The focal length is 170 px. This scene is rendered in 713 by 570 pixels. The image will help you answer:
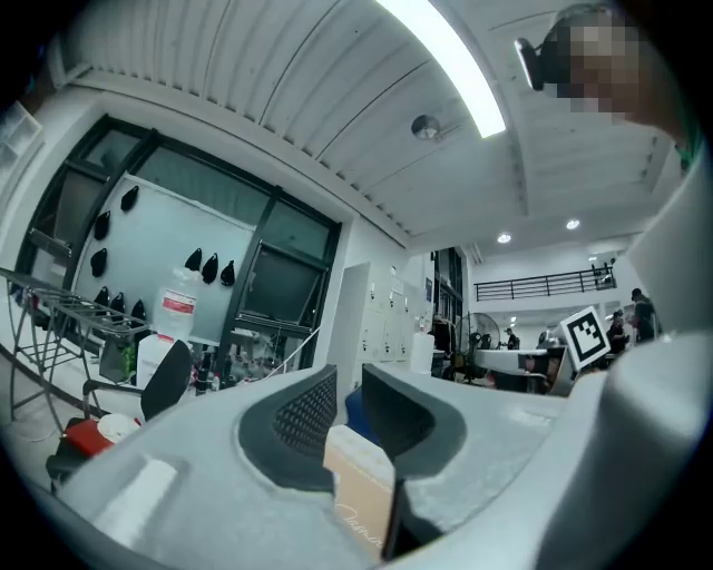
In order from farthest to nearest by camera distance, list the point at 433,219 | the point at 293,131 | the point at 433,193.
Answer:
1. the point at 433,219
2. the point at 433,193
3. the point at 293,131

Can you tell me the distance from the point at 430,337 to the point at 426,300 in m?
1.236

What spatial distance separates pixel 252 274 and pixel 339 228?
132.3 cm

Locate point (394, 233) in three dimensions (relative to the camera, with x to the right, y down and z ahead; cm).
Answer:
(67.5, -79.5, 267.6)

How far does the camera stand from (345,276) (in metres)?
1.843

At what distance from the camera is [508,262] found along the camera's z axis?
20.062 feet

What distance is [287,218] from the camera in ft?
6.571

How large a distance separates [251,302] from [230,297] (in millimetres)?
292

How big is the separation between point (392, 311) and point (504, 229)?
6.366ft

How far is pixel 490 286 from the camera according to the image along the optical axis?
6478 millimetres

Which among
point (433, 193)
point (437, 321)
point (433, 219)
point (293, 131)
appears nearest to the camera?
point (293, 131)

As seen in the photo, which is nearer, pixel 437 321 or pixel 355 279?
pixel 355 279

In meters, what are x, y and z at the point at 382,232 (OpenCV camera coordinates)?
(0.451, -0.778, 2.575)

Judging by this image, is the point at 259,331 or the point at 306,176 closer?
the point at 259,331

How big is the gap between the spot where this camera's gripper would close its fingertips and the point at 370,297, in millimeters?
1427

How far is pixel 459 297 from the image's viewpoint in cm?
578.9

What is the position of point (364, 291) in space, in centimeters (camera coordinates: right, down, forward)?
(9.8, 9.3, 153.2)

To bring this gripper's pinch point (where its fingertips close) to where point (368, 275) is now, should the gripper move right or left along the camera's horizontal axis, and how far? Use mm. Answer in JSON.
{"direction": "right", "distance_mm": 123}

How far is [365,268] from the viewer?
1.623 metres

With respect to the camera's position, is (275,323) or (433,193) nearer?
(275,323)

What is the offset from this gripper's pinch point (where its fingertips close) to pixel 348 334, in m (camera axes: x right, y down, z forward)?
(-0.064, 0.443, 1.394)

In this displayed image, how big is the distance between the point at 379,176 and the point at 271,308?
2.041m

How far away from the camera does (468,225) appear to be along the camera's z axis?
2182 mm

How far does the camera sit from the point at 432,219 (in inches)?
93.63

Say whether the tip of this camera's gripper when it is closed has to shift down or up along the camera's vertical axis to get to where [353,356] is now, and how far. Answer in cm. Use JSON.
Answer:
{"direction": "down", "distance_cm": 59.6}

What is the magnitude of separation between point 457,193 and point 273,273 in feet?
7.987

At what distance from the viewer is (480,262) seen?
23.231 ft
